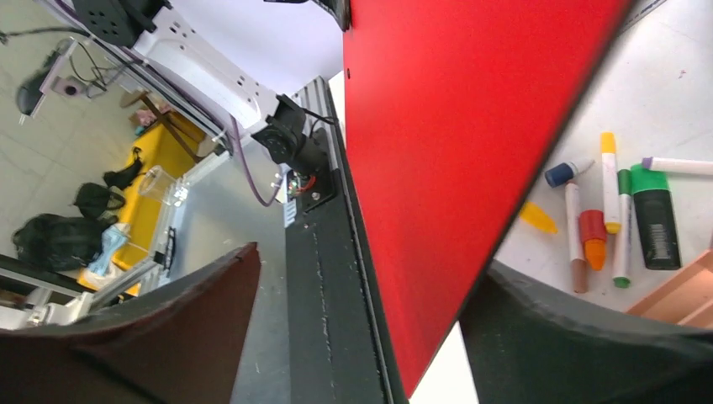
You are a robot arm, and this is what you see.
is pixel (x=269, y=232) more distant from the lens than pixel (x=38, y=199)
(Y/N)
N.
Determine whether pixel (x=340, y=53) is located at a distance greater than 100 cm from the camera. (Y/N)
N.
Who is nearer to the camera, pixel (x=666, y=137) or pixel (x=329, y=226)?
Pixel (x=666, y=137).
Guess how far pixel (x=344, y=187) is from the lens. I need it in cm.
Roughly 60.4 cm.
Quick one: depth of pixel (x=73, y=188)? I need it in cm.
Roughly 254.7 cm.
